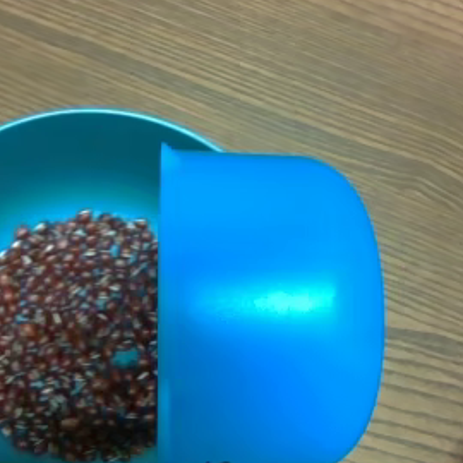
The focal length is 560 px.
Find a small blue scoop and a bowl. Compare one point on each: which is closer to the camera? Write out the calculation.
Small blue scoop: pixel (271, 283), depth ≈ 9.4 cm
Bowl: pixel (69, 160), depth ≈ 23.9 cm
Comparison: 9.4 < 23.9
Answer: small blue scoop
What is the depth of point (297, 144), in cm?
33.9
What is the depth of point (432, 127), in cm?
35.5
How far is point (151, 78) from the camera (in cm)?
33.2
